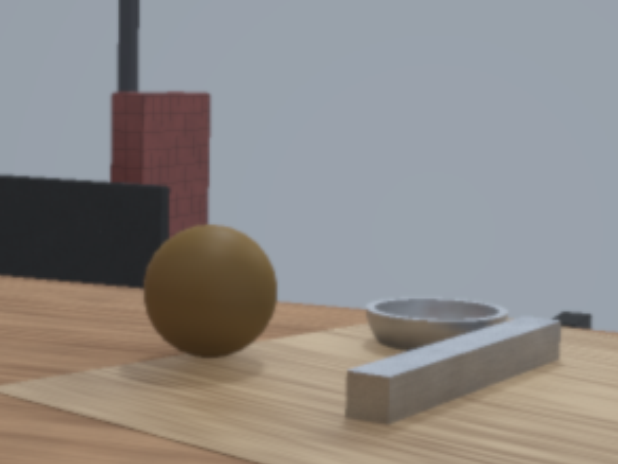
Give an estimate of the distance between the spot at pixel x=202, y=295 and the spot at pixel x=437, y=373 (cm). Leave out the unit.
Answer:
11.1
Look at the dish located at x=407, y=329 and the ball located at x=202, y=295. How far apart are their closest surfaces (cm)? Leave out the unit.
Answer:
5.0
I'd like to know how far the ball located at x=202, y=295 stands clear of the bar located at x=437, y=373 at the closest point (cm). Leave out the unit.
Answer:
7.7
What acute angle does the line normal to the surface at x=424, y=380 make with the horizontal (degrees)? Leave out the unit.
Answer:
1
